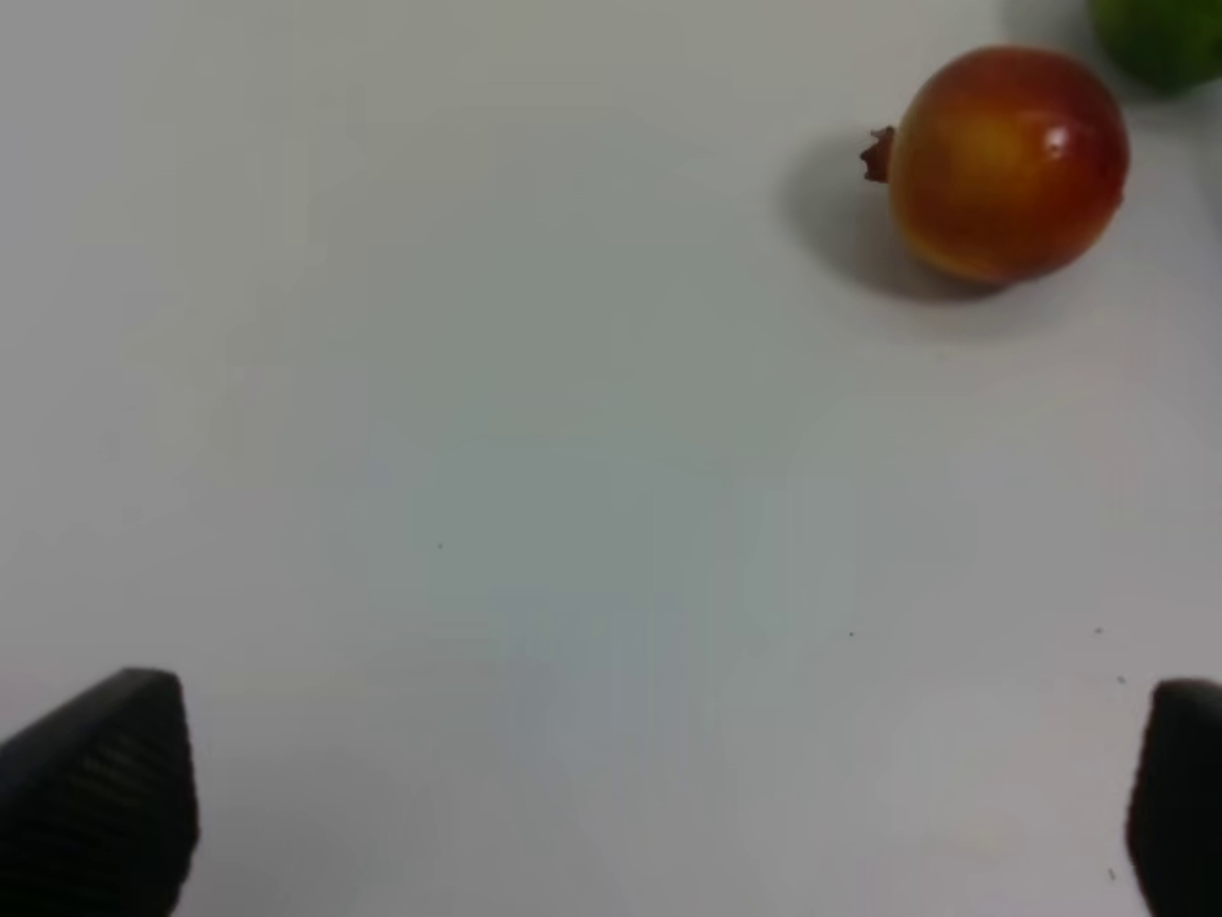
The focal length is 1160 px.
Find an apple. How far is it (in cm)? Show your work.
Pixel: (1007, 138)
Edges: (947, 66), (1066, 264)
Size in pixels = √((1066 − 947)² + (264 − 66)²) = 231 px
Real size ≈ 8.0 cm
Distance from the camera = focal length × real size / size in pixels = 1160 × 8.0 / 231 = 40.2 cm
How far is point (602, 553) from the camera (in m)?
0.39
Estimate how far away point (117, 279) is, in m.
0.46
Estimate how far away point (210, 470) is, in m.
0.42
